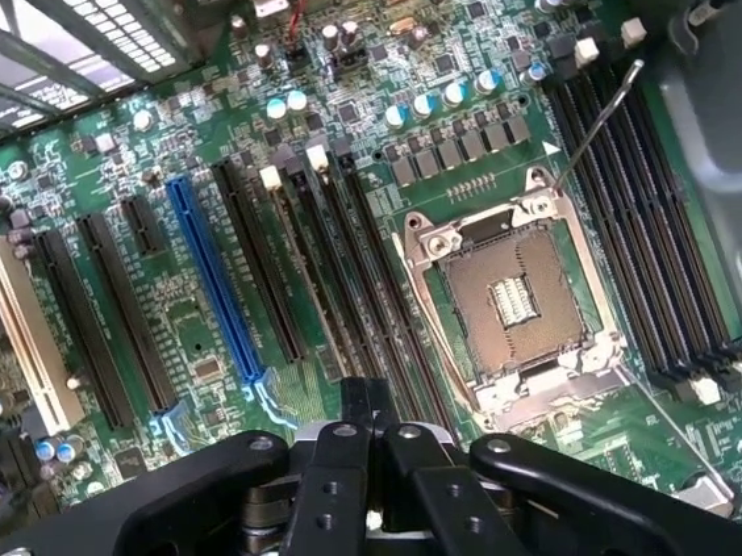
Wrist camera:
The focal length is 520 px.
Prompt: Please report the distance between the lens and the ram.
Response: approx. 22.2 cm

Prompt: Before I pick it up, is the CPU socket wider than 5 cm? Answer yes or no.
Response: yes

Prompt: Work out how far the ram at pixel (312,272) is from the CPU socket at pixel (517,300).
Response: approx. 9.0 cm

